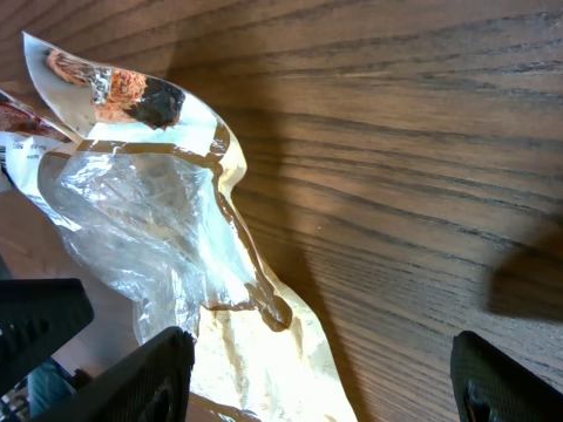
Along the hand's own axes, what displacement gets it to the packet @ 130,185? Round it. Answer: 6 centimeters to the left, then 3 centimeters up, then 4 centimeters forward.
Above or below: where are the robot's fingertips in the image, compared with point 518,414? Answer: Above.
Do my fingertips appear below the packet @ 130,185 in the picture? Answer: Yes.
